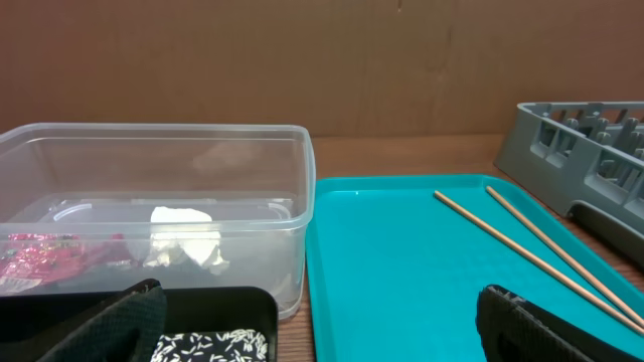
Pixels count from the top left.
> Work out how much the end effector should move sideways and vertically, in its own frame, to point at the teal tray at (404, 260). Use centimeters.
8.5 centimetres to the right, 15.2 centimetres down.
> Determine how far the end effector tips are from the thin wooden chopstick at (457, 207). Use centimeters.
36.3 centimetres.
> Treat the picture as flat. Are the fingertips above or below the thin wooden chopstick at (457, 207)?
Below.
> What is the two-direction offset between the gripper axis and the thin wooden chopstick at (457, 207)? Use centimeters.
17.1 centimetres to the right, 14.0 centimetres down.
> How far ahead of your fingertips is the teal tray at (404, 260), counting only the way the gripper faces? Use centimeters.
Approx. 20.0 centimetres.
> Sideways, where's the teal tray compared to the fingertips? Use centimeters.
8.5 centimetres to the right.
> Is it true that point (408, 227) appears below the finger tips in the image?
No.
